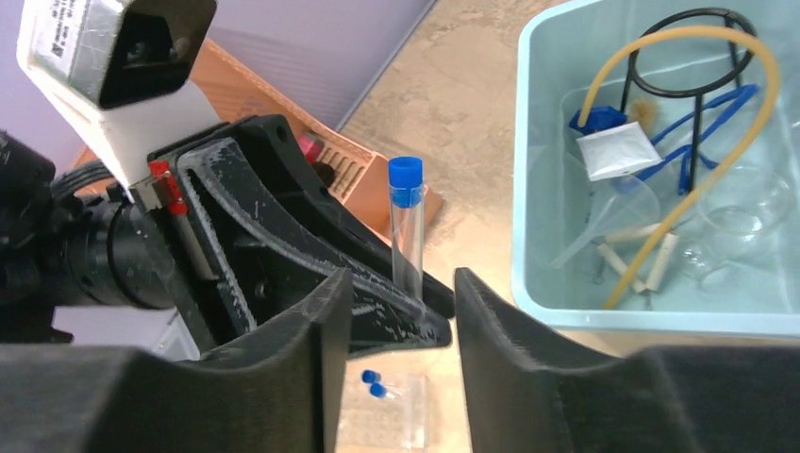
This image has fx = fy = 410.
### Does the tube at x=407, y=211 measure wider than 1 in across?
No

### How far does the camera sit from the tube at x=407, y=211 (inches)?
6.0 in

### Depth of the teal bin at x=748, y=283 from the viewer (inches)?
13.5 in

